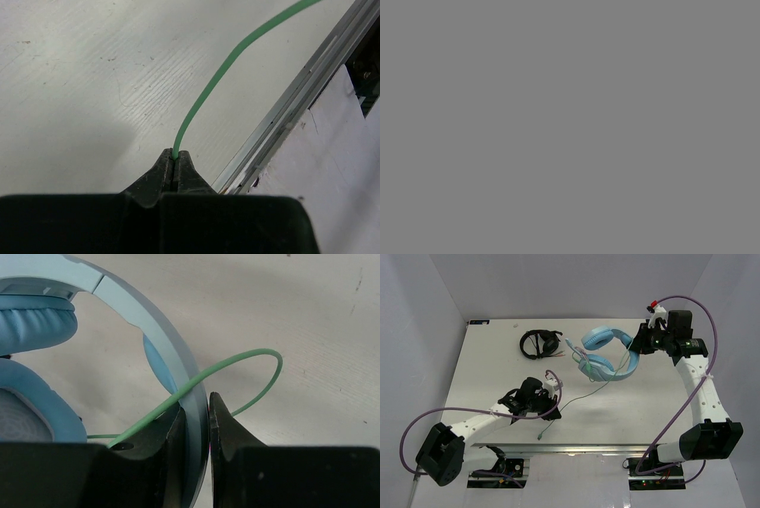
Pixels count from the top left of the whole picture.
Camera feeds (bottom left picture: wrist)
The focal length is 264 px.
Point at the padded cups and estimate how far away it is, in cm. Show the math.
Location: (31, 337)
Edges: (37, 295), (37, 349)
Apparent size = 349 − 295 = 54 px
True size ≈ 2.5 cm
Distance = focal length × true size ÷ apparent size = 264 × 2.5 ÷ 54 = 12.2 cm
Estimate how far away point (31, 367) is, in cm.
59.6
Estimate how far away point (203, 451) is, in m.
0.118
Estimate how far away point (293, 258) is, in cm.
40.2
